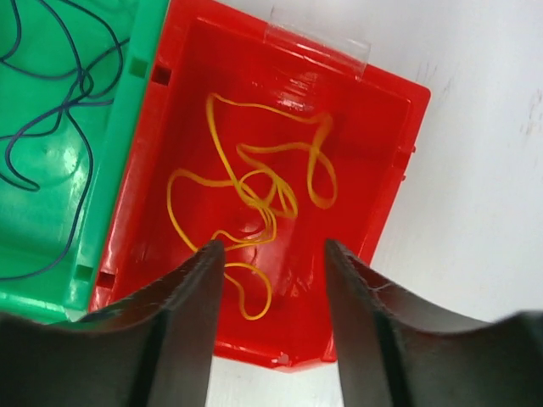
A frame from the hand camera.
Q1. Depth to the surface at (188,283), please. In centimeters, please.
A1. 9.7

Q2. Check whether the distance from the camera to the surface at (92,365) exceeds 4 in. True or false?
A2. false

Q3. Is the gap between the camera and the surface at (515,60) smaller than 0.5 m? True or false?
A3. true

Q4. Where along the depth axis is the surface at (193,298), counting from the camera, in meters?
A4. 0.097

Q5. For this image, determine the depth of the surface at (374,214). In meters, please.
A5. 0.176

